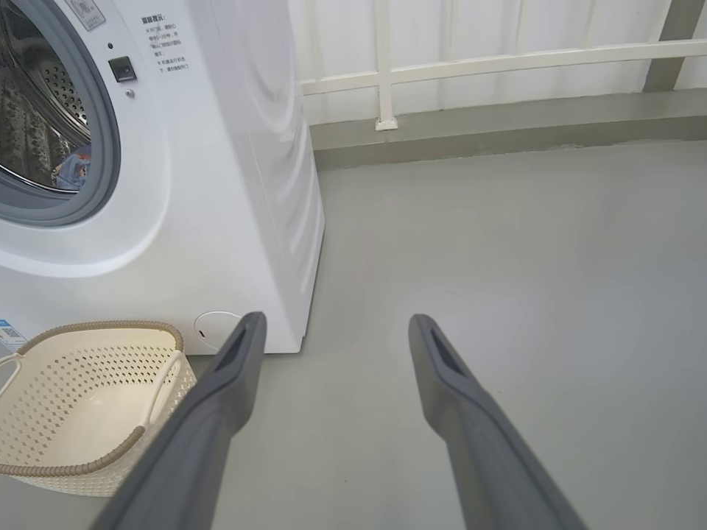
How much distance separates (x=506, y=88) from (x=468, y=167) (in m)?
0.362

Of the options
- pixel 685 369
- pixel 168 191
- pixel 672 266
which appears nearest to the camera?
pixel 168 191

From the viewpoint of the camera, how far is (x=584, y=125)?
984 mm

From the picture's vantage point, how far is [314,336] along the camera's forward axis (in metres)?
0.624

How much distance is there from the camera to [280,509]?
422 mm

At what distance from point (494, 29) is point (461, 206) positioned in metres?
0.553

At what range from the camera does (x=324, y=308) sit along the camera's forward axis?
671 mm

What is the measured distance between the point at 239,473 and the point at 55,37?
1.742ft

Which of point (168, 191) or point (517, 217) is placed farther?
point (517, 217)

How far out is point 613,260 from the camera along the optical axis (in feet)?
2.214

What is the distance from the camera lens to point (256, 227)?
0.424 m

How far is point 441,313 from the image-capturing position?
0.628 m

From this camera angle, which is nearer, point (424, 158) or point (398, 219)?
point (398, 219)

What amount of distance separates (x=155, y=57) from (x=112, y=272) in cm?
30.7

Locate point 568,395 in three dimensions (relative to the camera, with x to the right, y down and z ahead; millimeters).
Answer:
(281, 173, 492)

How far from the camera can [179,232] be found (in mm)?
430

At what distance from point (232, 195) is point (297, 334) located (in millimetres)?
257

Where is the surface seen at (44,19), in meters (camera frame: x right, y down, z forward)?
(-0.288, -0.231, 0.301)

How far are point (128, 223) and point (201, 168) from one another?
15.5cm

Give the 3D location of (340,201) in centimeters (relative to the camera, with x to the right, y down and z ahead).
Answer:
(-3.7, -16.4, 94.0)

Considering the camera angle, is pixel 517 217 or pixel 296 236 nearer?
pixel 296 236

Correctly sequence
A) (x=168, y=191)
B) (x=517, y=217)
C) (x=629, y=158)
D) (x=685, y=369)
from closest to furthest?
1. (x=168, y=191)
2. (x=685, y=369)
3. (x=517, y=217)
4. (x=629, y=158)

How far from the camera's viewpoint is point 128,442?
35.9cm
